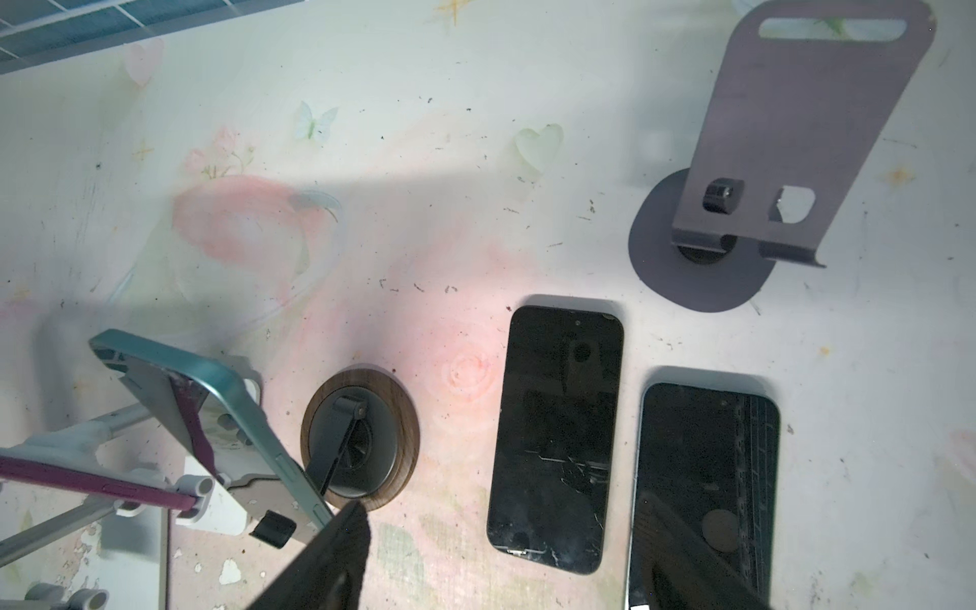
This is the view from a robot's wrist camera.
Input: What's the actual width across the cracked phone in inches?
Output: Roughly 2.8 in
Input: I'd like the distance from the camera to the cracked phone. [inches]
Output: Roughly 8.5 in
